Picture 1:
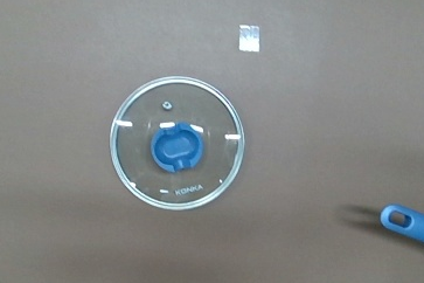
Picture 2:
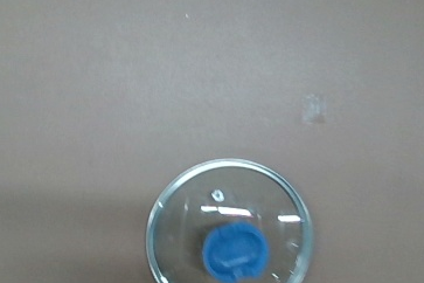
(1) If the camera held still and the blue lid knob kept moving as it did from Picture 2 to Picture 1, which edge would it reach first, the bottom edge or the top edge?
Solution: the top edge
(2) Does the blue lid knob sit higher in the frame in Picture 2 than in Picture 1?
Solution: no
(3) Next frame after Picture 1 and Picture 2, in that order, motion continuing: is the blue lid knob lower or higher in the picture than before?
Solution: lower
